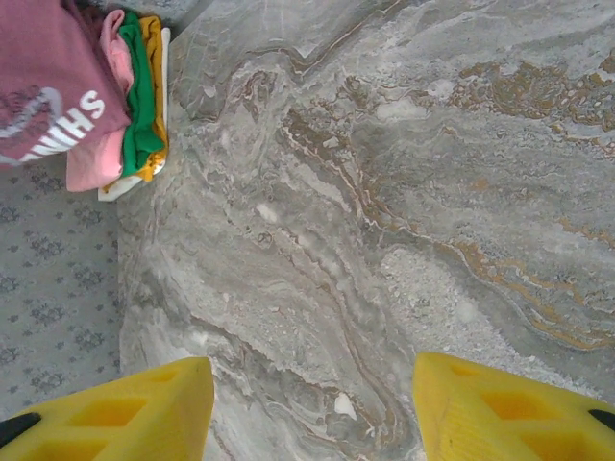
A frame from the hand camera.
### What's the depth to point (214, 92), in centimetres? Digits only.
42.4

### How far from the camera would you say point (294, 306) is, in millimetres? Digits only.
325

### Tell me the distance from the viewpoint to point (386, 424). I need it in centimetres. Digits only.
25.6

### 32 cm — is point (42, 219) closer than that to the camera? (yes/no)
No.

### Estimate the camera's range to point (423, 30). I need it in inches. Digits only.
9.4

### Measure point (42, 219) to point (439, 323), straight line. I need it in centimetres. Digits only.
69.1

